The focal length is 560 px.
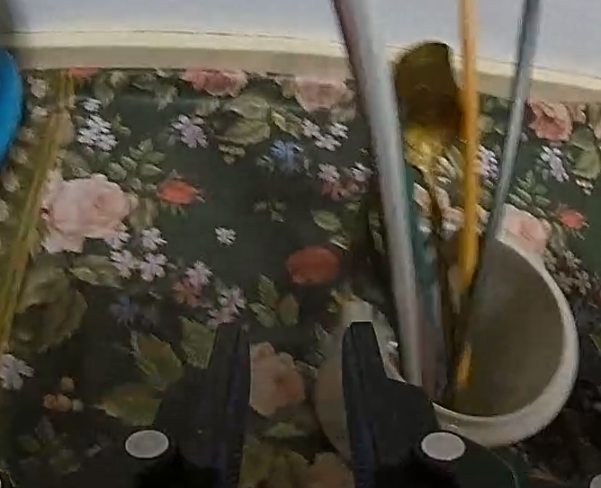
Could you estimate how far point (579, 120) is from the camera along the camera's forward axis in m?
0.403

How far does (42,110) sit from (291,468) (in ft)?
0.855

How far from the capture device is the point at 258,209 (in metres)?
0.316

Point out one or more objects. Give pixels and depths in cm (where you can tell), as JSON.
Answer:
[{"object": "dark chopstick", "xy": [530, 15]}, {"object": "grey-pink stick", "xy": [381, 102], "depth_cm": 14.6}, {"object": "orange chopstick", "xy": [467, 91], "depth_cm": 18.5}, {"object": "grey cup", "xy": [515, 334], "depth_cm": 21.4}]

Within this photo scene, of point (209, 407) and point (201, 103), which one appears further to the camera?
point (201, 103)

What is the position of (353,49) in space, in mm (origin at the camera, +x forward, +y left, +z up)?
(142, -14, 52)

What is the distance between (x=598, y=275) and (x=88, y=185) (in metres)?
0.329

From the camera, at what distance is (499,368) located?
218mm

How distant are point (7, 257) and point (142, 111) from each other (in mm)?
134

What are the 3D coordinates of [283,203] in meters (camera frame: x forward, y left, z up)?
(0.322, 0.010, 0.024)

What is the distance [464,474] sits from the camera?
7.3 centimetres

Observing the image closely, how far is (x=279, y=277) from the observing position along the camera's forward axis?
0.293 metres

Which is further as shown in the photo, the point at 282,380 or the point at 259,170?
the point at 259,170

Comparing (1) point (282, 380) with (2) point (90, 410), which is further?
(1) point (282, 380)

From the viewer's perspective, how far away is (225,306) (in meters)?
0.279

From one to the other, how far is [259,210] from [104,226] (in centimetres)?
8.8

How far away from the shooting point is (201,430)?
0.284 feet

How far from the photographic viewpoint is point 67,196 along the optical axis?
0.298 meters
